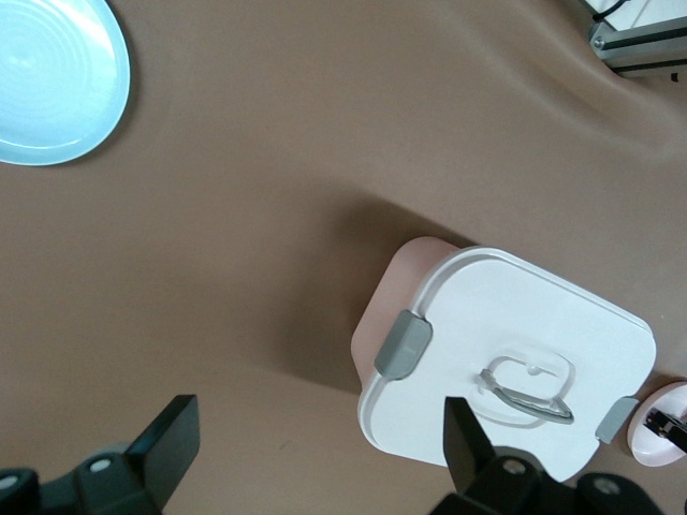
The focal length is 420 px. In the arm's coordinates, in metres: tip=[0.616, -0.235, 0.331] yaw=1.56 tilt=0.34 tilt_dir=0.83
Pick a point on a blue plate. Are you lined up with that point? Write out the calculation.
Blue plate: at (66, 74)
Going straight down, the gripper lands at: (262, 230)
Gap right in the image ~ -0.166 m
Gap up in the image ~ 0.162 m
Image right, in the arm's axes = (cos(yaw), sin(yaw)) = (cos(1.56), sin(1.56)) = (0.011, 1.000)
Image up, in the arm's axes = (-sin(yaw), cos(yaw)) = (-1.000, 0.011)
Move = gap right * image right + gap up * image up = -0.166 * (0.011, 1.000) + 0.162 * (-1.000, 0.011) = (-0.164, -0.164) m
Target = tip + move = (0.616, -0.235) + (-0.164, -0.164) = (0.452, -0.399) m
Length of the move = sqrt((-0.164)**2 + (-0.164)**2) = 0.232 m
Lined up (within 0.02 m)? 0.232 >= 0.02, so no
